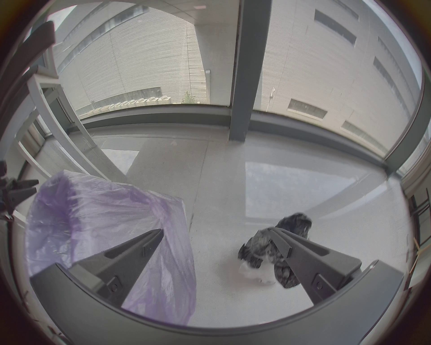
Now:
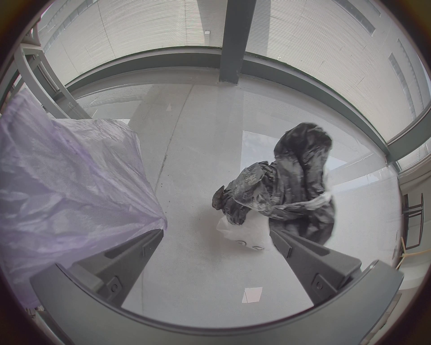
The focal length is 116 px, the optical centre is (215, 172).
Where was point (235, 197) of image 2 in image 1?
[253, 252]
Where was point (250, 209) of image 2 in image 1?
[263, 260]
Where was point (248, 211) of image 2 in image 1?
[262, 260]
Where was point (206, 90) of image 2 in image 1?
[220, 149]
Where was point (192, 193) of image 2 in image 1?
[217, 244]
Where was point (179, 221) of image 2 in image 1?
[207, 267]
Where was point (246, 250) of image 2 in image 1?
[262, 285]
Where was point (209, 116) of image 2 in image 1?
[225, 176]
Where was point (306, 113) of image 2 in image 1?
[305, 156]
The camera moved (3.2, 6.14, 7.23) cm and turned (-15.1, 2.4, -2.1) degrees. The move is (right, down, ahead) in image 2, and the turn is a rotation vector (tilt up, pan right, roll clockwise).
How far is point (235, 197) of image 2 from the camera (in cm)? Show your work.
Same point in image 1: (253, 252)
Lens distortion: too large to triangulate
Depth by eye ≈ 13.2 cm
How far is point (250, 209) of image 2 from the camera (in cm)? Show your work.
Same point in image 1: (263, 260)
Lens distortion: too large to triangulate
Depth by eye ≈ 12.4 cm
